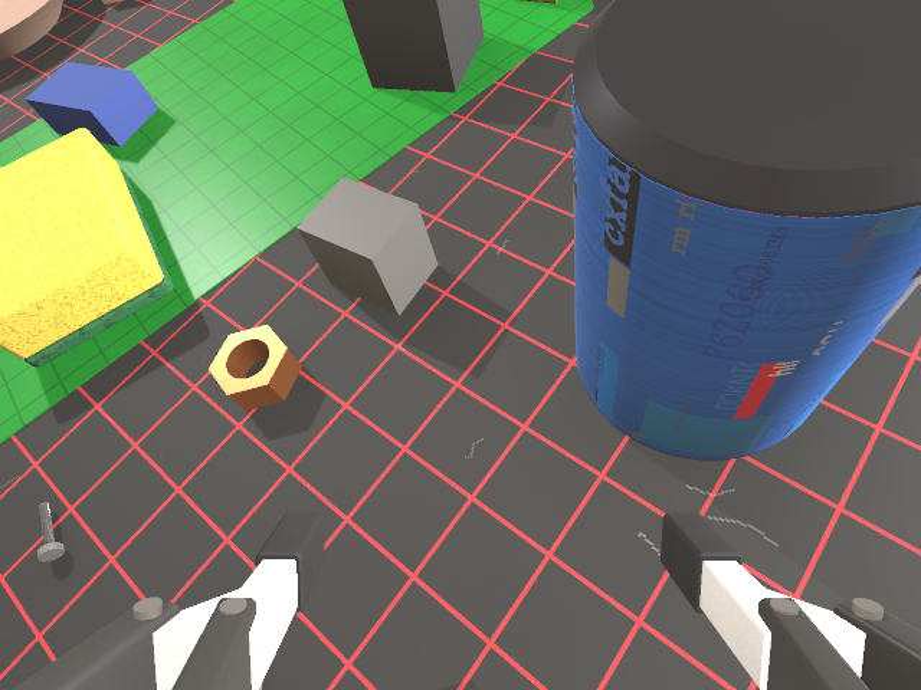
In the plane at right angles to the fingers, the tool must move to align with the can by 32 mm to the right and 77 mm up.
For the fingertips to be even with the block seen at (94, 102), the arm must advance 173 mm.
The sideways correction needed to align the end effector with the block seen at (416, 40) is 27 mm to the left.
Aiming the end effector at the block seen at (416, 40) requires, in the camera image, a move up.
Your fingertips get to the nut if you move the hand 87 mm to the left, 35 mm up and 74 mm forward.
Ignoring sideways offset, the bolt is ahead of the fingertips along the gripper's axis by 40 mm.
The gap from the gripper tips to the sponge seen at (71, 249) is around 199 mm.
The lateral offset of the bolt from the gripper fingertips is 143 mm to the left.
